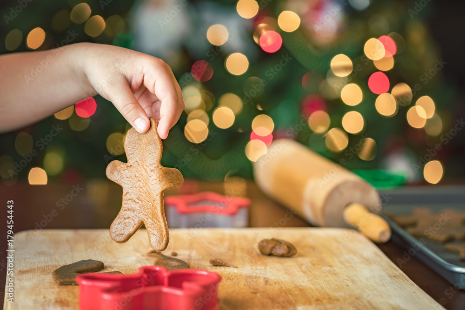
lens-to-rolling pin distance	780 mm
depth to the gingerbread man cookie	609 mm
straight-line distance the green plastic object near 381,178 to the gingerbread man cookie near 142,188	508 mm
